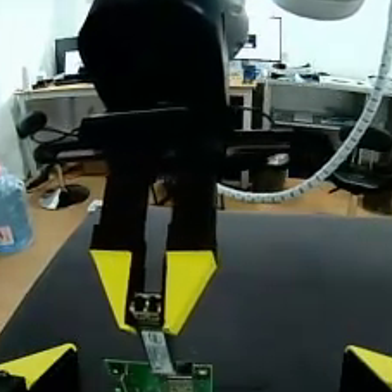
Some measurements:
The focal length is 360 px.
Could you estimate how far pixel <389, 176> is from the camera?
1.92 m.

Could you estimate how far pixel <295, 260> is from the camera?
0.53 m.

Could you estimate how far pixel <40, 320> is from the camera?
0.42 m.

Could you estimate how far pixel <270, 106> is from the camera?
2.51 m.

